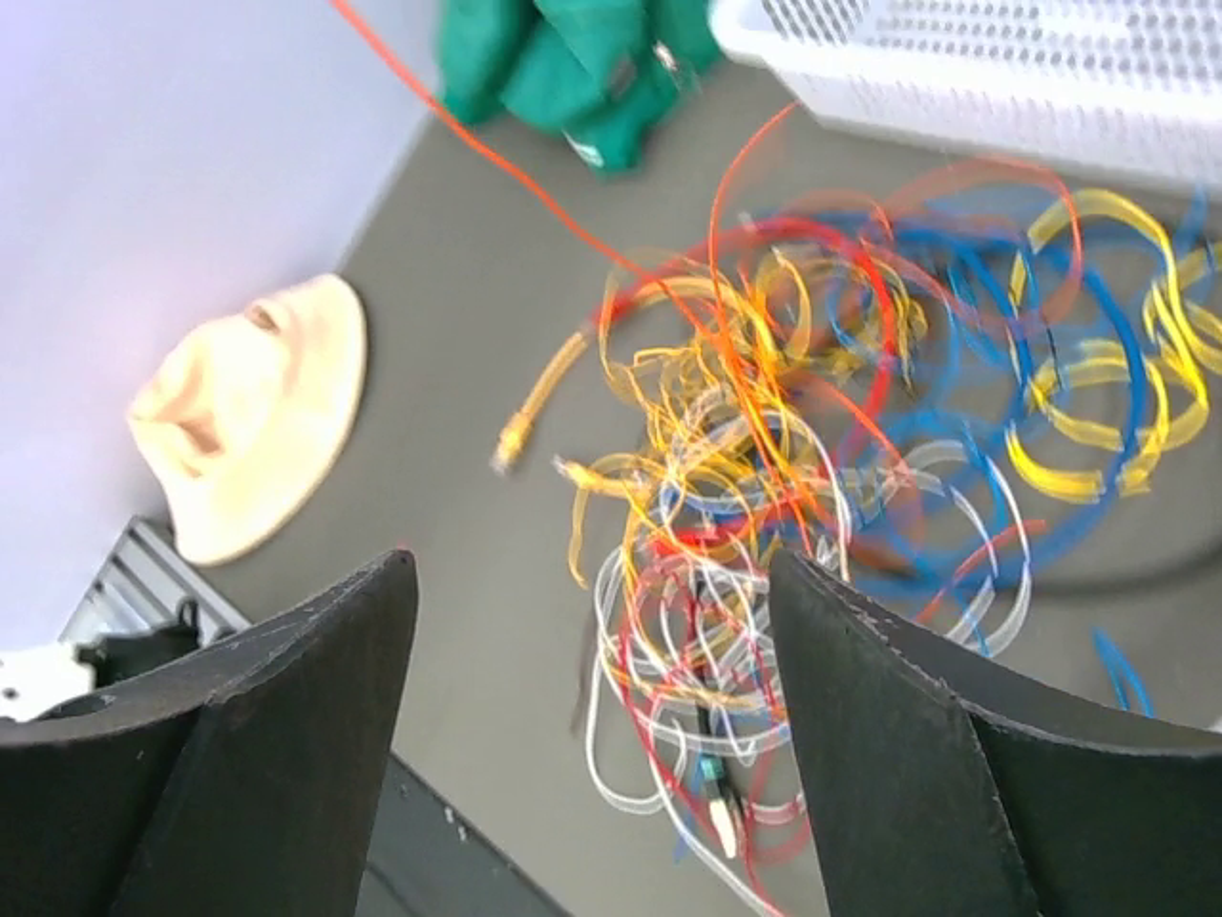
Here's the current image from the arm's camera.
Query: To pick up the tan mask, how wide is it across, in mm? Format: JSON
Result: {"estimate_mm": 204}
Query: Need depth of the tan mask from the camera. Report lengths in mm. Format: JSON
Result: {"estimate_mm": 650}
